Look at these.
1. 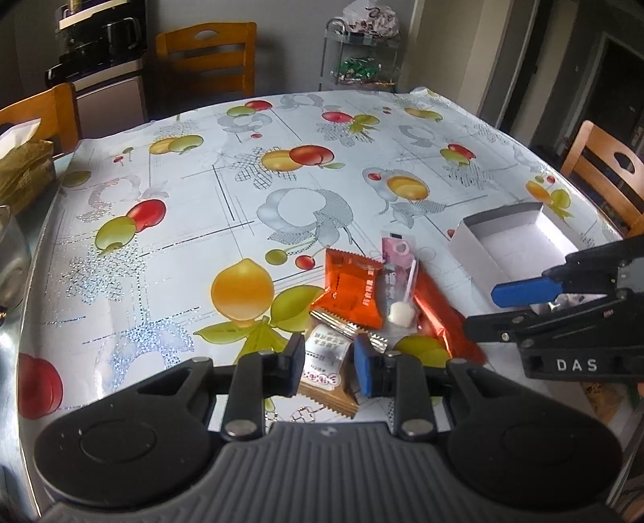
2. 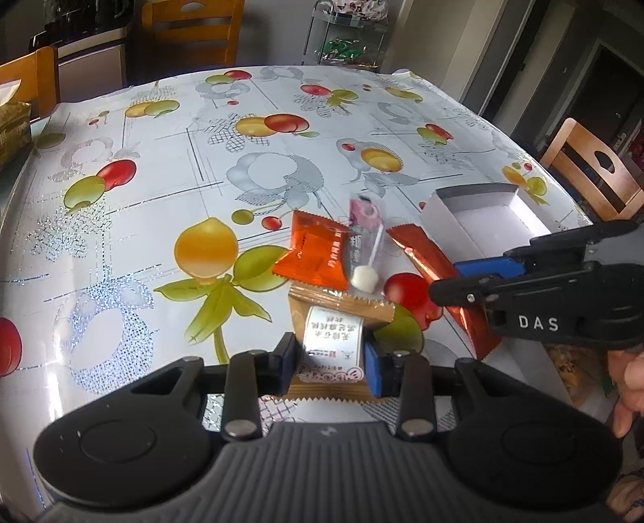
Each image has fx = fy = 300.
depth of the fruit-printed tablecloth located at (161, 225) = 23.0cm.
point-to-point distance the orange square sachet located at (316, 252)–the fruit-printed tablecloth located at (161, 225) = 13.8cm.
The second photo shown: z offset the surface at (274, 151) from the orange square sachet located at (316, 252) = 10.1cm.
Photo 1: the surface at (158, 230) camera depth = 27.4cm.
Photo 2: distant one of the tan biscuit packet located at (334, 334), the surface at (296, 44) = The surface at (296, 44).
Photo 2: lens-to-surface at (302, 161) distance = 32.4cm.
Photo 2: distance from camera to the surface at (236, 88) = 42.3cm.
